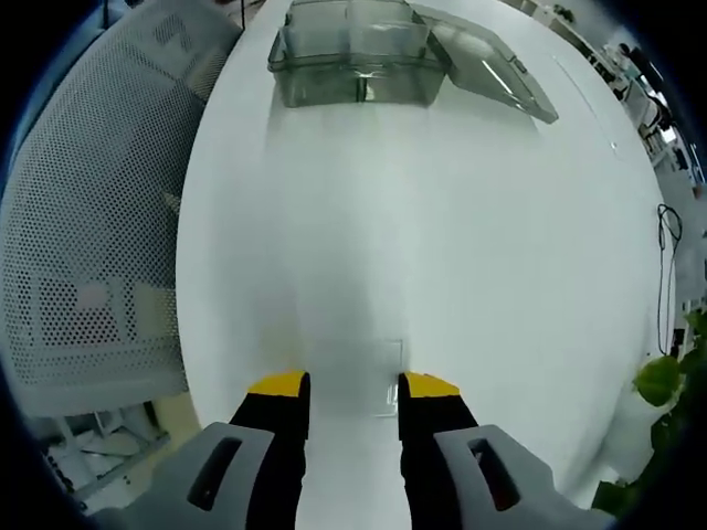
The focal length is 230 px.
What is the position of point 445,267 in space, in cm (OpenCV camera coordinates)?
(5.3, -0.1, 12.7)

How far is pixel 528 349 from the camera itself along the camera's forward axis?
122mm

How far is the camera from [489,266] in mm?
128

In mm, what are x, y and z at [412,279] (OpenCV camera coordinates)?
(32, 5, 126)

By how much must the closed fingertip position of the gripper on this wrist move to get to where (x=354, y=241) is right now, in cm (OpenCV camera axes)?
(-0.4, -7.8, 0.3)

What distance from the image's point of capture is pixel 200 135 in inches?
5.39

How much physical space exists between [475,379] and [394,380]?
53 millimetres

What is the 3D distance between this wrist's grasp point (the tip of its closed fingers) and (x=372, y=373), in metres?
0.009

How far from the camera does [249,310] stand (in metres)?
0.124

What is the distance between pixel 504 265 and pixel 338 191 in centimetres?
11.4

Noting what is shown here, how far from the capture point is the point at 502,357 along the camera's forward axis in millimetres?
122

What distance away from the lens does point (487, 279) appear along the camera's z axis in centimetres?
12.7

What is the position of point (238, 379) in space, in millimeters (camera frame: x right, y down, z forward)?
(-71, 67, 119)

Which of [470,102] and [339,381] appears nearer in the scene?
[339,381]

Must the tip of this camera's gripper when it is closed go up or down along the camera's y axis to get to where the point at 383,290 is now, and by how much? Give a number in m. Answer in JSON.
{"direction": "up", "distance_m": 0.050}

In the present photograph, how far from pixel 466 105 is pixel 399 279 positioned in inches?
6.28

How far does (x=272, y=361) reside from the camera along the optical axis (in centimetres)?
12.1

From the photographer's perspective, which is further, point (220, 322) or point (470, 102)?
point (470, 102)

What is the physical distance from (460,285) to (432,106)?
0.135 metres

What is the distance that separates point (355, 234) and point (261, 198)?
63 millimetres

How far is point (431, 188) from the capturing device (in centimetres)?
13.3

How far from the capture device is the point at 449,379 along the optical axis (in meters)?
0.121

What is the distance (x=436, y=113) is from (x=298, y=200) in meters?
0.123

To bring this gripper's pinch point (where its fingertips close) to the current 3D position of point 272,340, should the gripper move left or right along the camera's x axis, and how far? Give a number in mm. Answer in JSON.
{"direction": "left", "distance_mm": 50}
